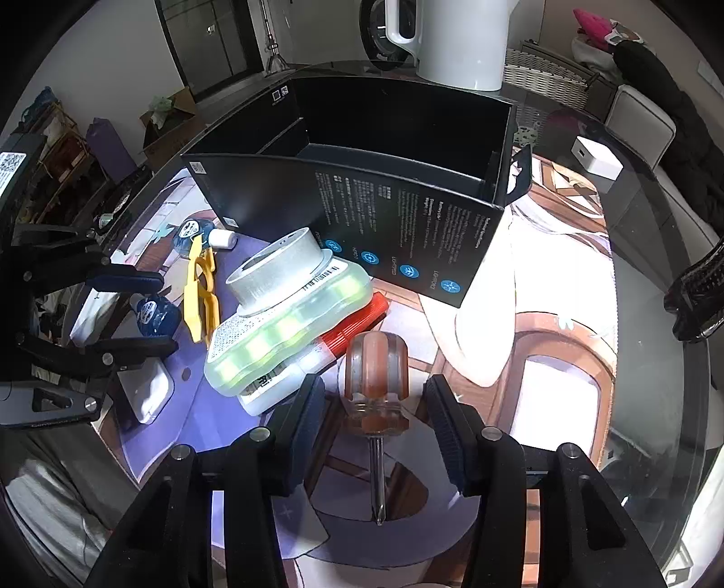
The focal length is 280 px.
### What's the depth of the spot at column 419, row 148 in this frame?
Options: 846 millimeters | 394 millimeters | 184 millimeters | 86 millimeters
184 millimeters

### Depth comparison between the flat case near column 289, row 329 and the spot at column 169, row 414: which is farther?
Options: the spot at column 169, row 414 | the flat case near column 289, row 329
the spot at column 169, row 414

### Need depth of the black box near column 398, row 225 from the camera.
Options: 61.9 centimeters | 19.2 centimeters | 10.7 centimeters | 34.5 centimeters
10.7 centimeters

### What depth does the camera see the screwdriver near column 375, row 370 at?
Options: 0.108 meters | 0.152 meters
0.108 meters

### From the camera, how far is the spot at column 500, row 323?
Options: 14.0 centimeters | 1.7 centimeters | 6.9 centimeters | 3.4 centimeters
14.0 centimeters

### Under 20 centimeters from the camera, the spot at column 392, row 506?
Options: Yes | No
Yes

